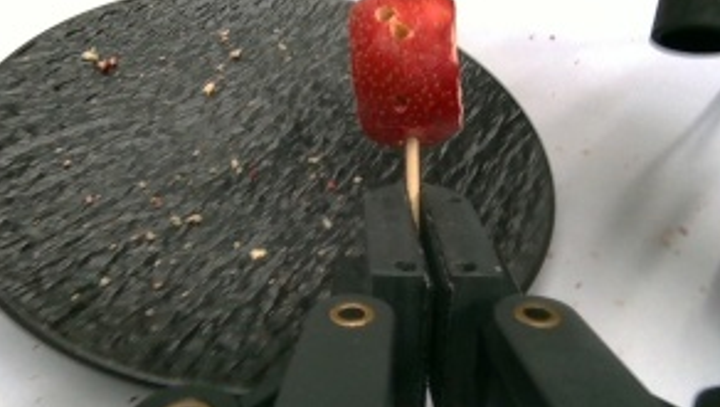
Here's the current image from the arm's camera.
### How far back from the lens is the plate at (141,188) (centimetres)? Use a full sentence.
From the lens, the plate at (141,188) is about 18.1 cm away.

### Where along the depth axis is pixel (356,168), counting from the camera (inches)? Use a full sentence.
The camera sees pixel (356,168) at a depth of 8.2 in.

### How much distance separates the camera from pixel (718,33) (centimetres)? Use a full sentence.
Seen from the camera, pixel (718,33) lies at a depth of 13.8 cm.

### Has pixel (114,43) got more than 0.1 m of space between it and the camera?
yes

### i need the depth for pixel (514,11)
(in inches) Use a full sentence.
Seen from the camera, pixel (514,11) lies at a depth of 13.6 in.

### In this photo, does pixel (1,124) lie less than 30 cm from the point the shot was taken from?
yes

